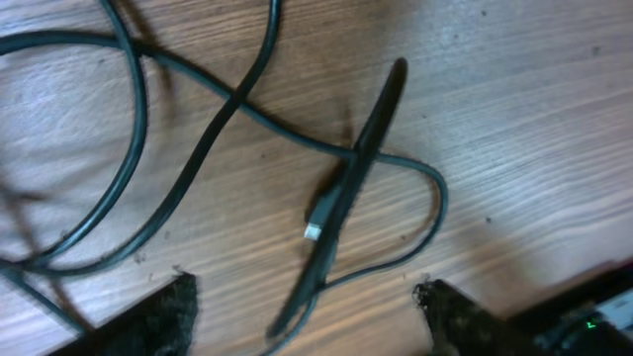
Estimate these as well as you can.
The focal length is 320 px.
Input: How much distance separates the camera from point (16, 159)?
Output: 14.5 cm.
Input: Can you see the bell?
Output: No.
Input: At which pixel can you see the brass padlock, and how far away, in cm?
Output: I can't find the brass padlock in this picture.
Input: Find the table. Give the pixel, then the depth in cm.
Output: (535, 99), 22.1 cm
